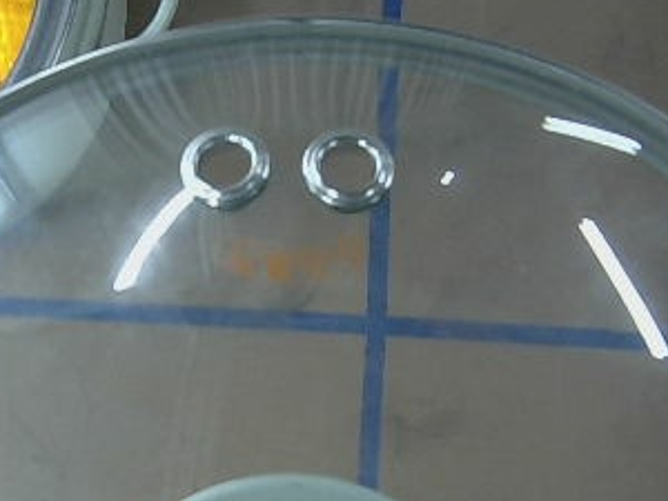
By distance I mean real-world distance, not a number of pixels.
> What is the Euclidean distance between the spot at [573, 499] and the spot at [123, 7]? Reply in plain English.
The Euclidean distance from the spot at [573, 499] to the spot at [123, 7] measures 31.0 cm.
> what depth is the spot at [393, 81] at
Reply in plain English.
From the lens, the spot at [393, 81] is about 22.8 cm away.
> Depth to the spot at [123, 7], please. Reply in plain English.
Along the camera's viewing axis, the spot at [123, 7] is 45.1 cm out.
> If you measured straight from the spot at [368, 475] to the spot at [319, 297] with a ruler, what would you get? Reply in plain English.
The estimated distance from the spot at [319, 297] to the spot at [368, 475] is 8.8 cm.
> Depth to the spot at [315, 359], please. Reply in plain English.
The scene depth at the spot at [315, 359] is 49.8 cm.
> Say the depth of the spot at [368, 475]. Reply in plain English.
The scene depth at the spot at [368, 475] is 49.5 cm.
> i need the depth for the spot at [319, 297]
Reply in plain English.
The picture puts the spot at [319, 297] at a depth of 50.0 cm.
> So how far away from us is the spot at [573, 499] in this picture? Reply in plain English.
The distance between the camera and the spot at [573, 499] comes out to 50.2 cm.
